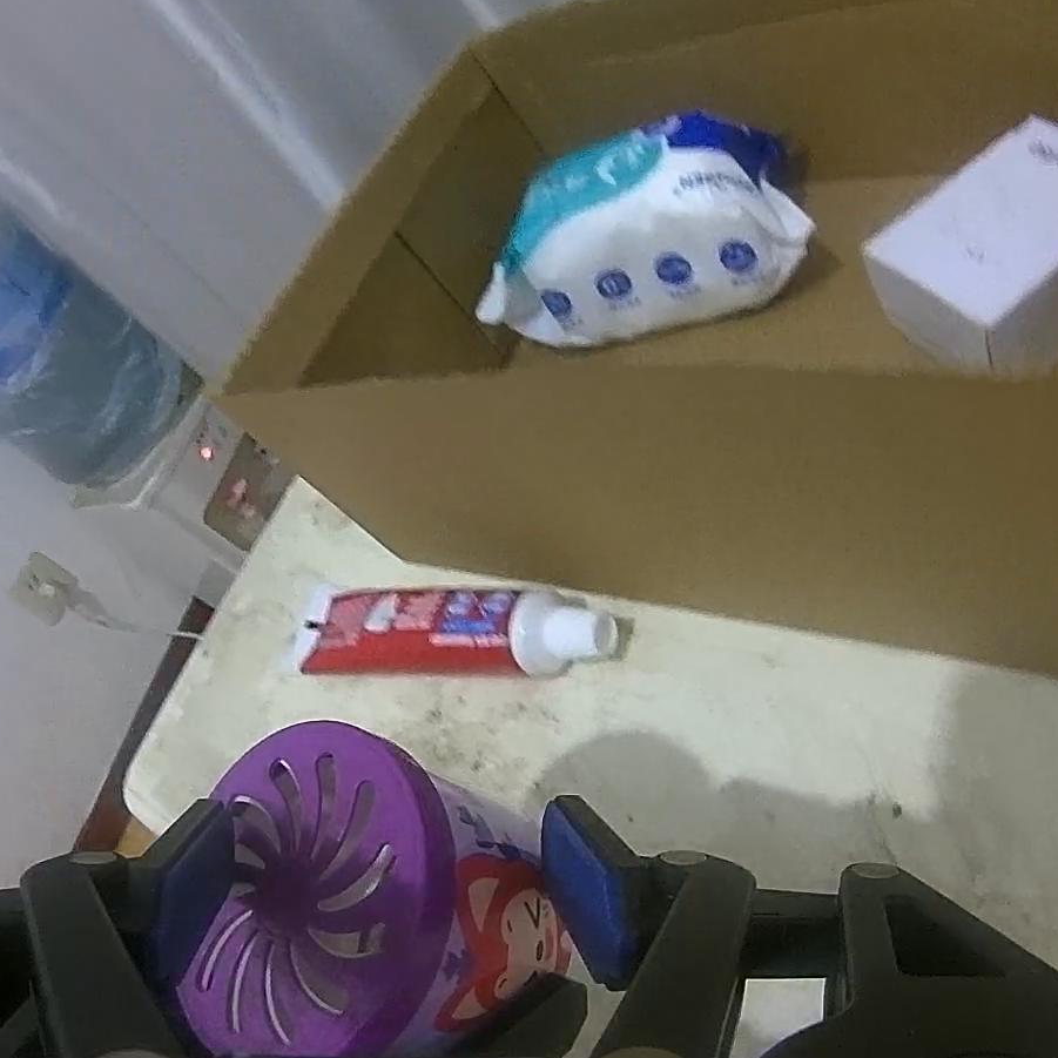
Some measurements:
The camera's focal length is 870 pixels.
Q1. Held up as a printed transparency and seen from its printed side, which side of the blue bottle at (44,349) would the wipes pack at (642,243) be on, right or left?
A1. right

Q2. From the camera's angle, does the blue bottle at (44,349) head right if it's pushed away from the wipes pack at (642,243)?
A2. no

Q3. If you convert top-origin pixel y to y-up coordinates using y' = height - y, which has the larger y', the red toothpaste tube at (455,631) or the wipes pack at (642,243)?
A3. the wipes pack

